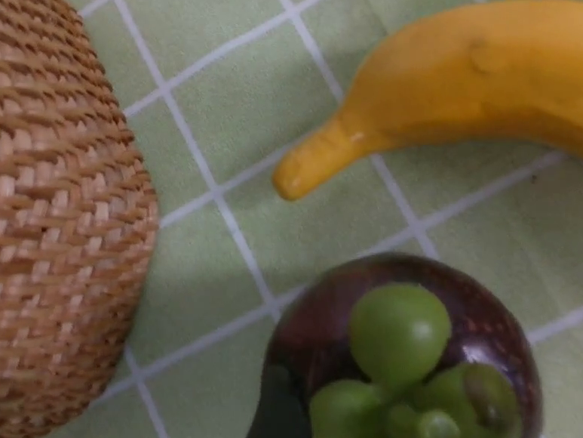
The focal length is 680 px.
What's the as-the-crow-flies distance from the mangosteen at (404, 371) to pixel (142, 161)?
roughly 11.2 cm
Estimate the distance between the camera and the mangosteen at (404, 371).
roughly 13.1 cm
Estimate the distance between the camera and pixel (43, 412).
roughly 16.3 cm
Camera-to-pixel (568, 256) range?
roughly 18.7 cm
I want to know how far pixel (73, 377) is from pixel (568, 256).
roughly 13.1 cm
How far back is pixel (142, 161) relative to pixel (88, 211), as seen by the camera?
roughly 5.6 cm
How far away from the viewer does pixel (73, 377) sit?
roughly 16.6 cm
